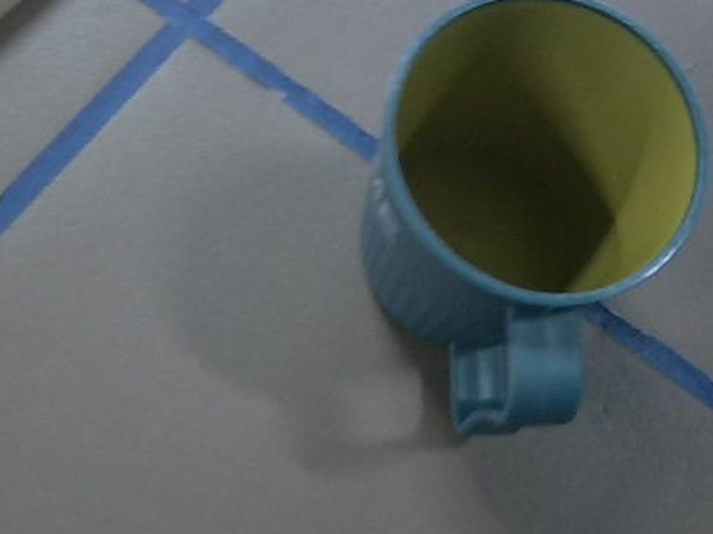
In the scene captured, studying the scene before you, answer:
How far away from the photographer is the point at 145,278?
27.7 cm

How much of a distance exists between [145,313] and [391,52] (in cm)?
13.1

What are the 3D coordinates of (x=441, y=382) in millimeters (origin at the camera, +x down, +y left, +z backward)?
(39, -28, -275)

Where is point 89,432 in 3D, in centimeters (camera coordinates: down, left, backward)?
(5.1, 8.2, -26.2)

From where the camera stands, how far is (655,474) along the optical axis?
27.3 cm

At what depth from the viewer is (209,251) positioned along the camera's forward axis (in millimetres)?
281

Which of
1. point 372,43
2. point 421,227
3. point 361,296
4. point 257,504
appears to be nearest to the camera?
point 421,227

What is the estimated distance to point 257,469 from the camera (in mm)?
263

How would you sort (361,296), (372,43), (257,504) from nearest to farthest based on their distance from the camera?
(257,504) < (361,296) < (372,43)

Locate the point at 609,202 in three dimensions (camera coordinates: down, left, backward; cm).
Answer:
(-2.0, -8.0, -25.4)

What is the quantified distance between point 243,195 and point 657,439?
16.4 centimetres

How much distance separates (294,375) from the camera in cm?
27.2

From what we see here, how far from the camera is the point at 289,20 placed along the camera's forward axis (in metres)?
0.307

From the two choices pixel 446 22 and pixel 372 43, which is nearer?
pixel 446 22

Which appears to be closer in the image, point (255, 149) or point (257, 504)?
point (257, 504)

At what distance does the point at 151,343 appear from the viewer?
271 mm

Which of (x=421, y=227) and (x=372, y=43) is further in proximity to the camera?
(x=372, y=43)

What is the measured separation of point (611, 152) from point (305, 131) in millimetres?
109

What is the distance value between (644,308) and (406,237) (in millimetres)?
128

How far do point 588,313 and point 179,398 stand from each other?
14.1 centimetres

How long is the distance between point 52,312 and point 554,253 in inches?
6.62

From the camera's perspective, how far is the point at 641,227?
0.227m

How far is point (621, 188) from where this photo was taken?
0.245m
